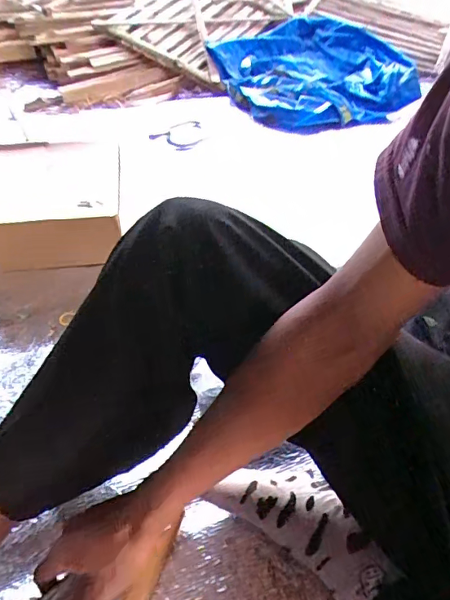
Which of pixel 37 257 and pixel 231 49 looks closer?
pixel 37 257

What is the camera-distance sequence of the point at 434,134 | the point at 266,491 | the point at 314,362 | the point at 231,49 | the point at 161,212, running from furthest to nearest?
the point at 231,49 → the point at 266,491 → the point at 161,212 → the point at 314,362 → the point at 434,134

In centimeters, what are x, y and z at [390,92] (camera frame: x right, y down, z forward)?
(42.1, -52.7, 119.2)

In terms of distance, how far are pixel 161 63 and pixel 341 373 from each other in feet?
3.932

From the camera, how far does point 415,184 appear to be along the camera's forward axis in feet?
0.922

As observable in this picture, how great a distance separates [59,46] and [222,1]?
549 millimetres

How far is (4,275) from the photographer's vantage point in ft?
2.553

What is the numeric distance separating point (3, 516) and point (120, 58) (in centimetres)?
131.3

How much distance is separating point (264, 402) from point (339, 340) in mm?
78

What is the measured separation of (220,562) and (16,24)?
5.247 ft

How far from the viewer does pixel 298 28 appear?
4.574ft

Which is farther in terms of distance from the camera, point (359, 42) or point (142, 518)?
point (359, 42)

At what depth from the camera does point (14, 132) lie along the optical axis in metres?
1.333

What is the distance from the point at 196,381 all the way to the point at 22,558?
10.69 inches

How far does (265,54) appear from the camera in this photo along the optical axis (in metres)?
1.361

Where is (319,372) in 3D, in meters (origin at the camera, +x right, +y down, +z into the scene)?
(0.075, 0.057, 0.372)

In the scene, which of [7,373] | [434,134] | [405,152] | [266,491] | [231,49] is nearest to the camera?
[434,134]

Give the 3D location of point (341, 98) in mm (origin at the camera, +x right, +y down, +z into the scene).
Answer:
(296, -510, 1186)

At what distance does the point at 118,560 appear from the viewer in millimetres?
383

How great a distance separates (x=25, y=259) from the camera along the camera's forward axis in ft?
2.551

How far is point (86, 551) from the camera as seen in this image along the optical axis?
39.2cm

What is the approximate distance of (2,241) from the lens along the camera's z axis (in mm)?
751

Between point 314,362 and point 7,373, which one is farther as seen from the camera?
point 7,373
